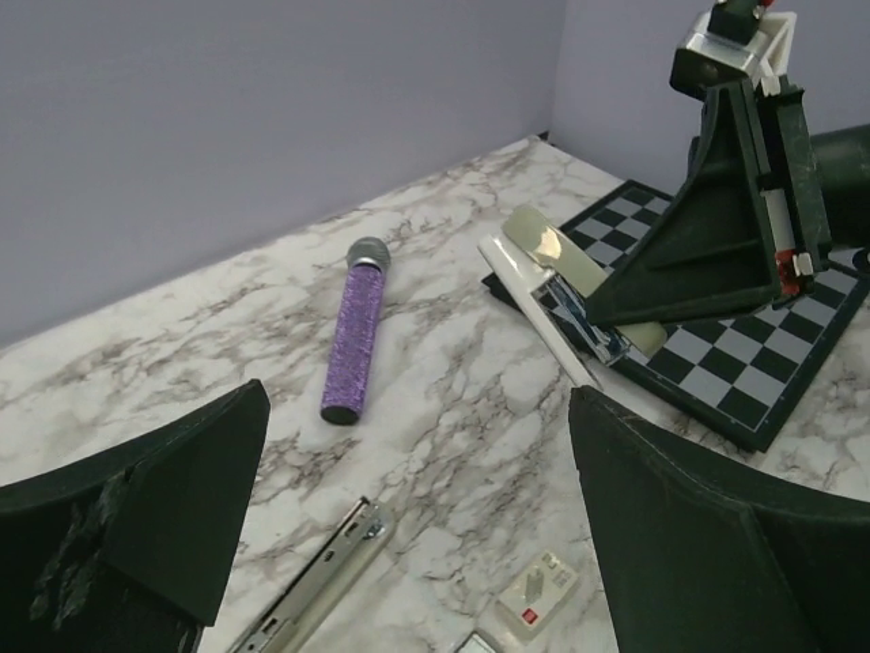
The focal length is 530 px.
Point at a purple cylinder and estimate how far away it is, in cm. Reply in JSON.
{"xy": [343, 402], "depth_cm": 46.1}
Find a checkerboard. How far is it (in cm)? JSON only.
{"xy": [738, 374], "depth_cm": 49.6}
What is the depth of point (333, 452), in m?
0.463
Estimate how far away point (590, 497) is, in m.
0.129
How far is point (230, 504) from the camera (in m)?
0.124
